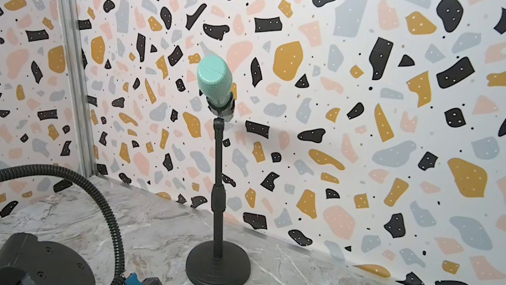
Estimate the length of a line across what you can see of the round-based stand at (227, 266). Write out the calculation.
Actual size ≈ 11.1 cm
Opposite edges: (186, 266), (250, 266)
Size in pixels = 250 − 186 = 64 px
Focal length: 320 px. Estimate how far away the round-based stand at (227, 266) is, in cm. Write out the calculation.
Distance = focal length × actual size ÷ size in pixels = 320 × 11.1 ÷ 64 = 55.5 cm
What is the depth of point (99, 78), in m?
0.86
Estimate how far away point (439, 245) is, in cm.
52.7
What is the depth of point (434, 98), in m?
0.48
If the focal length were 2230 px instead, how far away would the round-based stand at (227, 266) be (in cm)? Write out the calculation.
Distance = focal length × actual size ÷ size in pixels = 2230 × 11.1 ÷ 64 = 386.8 cm
